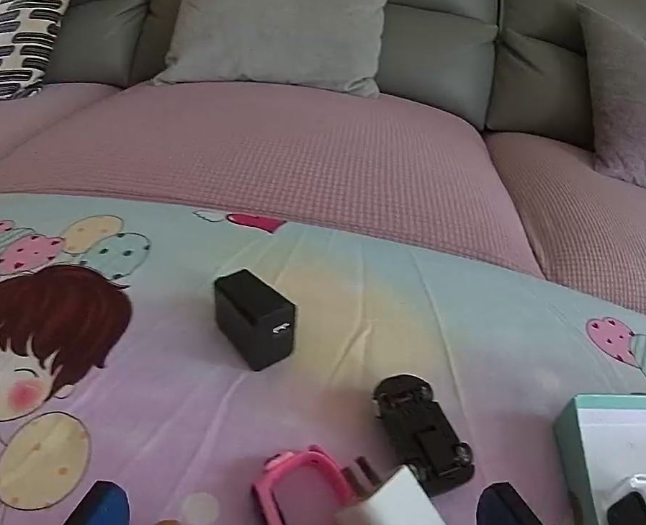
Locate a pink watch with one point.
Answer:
(299,513)

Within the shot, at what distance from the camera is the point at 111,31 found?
0.877 meters

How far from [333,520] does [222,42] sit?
77.1cm

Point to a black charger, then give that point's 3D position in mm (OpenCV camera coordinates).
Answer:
(256, 319), at (-37, 31, 243)

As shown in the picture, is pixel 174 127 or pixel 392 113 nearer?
pixel 174 127

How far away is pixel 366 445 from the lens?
0.229 metres

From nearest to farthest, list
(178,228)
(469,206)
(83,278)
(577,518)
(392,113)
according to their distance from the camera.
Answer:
(577,518)
(83,278)
(178,228)
(469,206)
(392,113)

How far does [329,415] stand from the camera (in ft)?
0.793

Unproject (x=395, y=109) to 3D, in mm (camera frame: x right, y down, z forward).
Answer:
(126, -273, 742)

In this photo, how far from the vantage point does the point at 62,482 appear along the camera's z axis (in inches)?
7.35

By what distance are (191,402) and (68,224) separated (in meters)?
0.241

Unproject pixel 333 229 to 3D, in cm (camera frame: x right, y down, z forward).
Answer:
(1.1, -3.3, 44.0)

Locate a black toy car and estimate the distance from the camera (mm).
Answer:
(425, 434), 213 mm

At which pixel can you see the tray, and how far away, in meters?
[565,445], 0.225 meters

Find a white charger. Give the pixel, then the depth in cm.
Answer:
(392, 521), 16.2 cm

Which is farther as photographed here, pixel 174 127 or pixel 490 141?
pixel 490 141

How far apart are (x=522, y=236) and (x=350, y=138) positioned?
9.93 inches

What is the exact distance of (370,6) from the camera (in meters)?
0.746

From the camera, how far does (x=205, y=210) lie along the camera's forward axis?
1.336ft

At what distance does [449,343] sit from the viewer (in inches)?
11.64

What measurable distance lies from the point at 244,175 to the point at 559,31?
0.824 meters

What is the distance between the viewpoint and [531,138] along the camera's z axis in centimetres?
81.7
